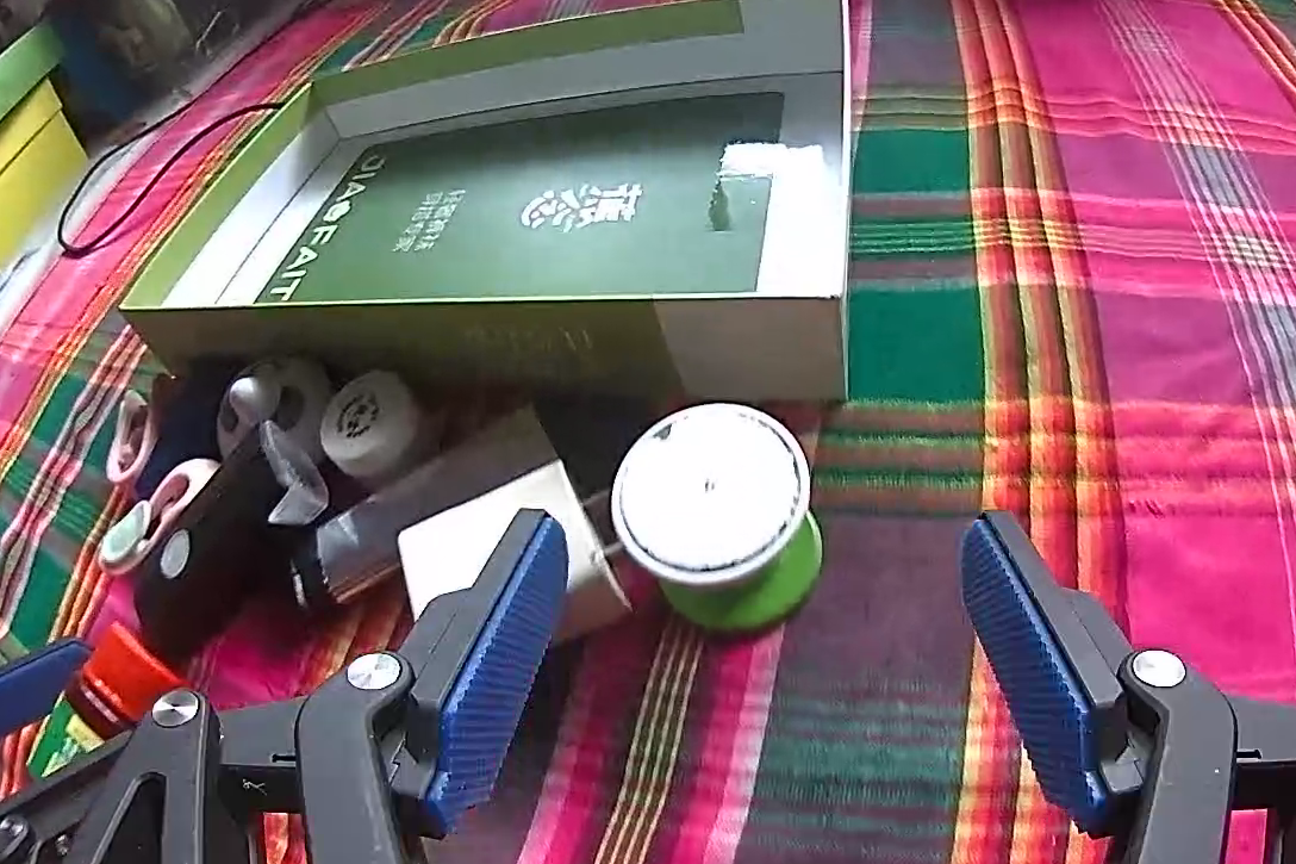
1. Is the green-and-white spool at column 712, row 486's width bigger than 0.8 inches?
Yes.
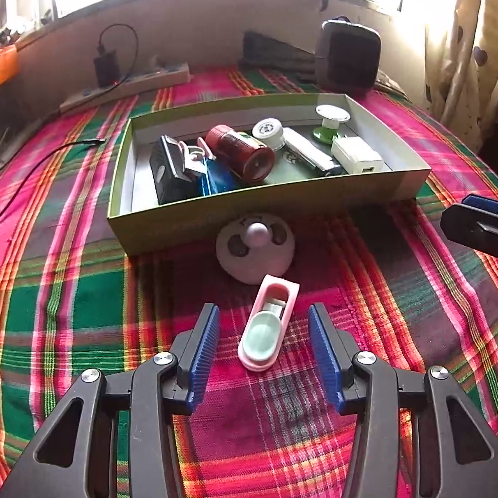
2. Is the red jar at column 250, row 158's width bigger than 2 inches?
No.
